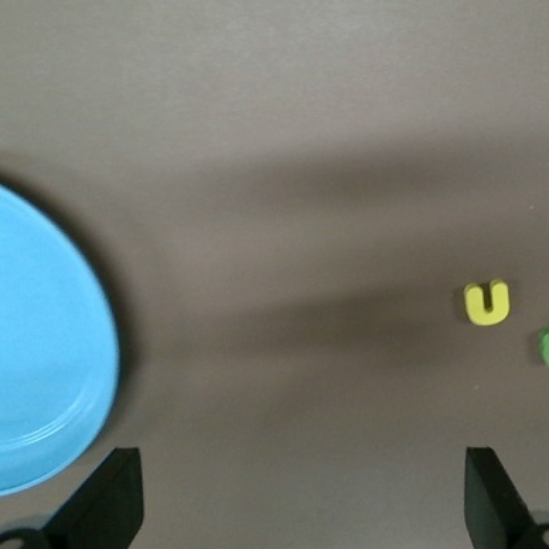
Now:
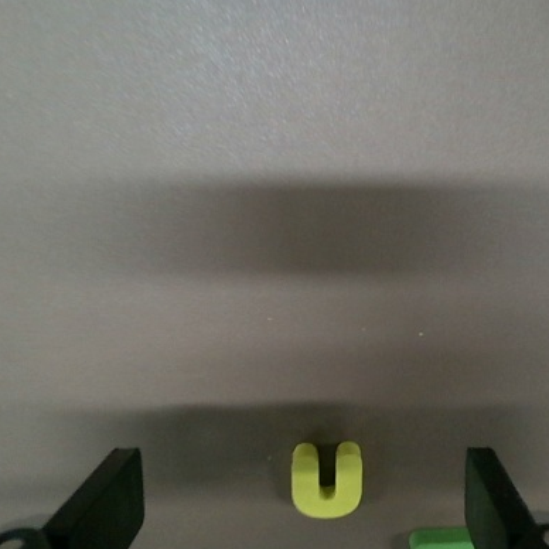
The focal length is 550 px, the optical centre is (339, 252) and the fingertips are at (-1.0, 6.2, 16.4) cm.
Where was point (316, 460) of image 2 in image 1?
[480, 291]
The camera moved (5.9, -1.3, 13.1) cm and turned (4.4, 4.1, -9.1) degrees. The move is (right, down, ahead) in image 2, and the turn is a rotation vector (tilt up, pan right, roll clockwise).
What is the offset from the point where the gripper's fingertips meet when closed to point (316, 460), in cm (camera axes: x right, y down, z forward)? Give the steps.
Match in image 1: (480, 291)
Lens distortion: small
Without the rotation = (480, 291) rotated by (-4.4, -4.1, 9.1) degrees = (429, 351)
Shift in x = 429 - 316 = 113 px
Pixels from centre = 429 - 339 = 90 px
Depth = (focal length · move right - pixels from centre · move ahead) / shift = (550 · 5.9 - 90 · 13.1) / 113 = (3245 - 1179) / 113 = 2066 / 113 = 18.3 cm
Right of the camera = (x - centre x) · depth / focal length = (316 - 339) · 18.3 / 550 = -0.8 cm
Down from the camera = (y - centre y) · depth / focal length = (460 - 252) · 18.3 / 550 = 6.9 cm
Offset = (right, down, depth) - fingertips = (-0.8, 6.9, 18.3) - (-1.0, 6.2, 16.4) = (0.2, 0.7, 1.9) cm
Between the fingers? no
